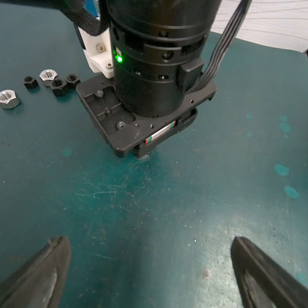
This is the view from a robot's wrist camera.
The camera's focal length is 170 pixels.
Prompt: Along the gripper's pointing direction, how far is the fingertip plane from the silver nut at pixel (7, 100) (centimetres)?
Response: 17.5 centimetres

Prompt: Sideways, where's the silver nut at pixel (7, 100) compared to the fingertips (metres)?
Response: left 0.194 metres

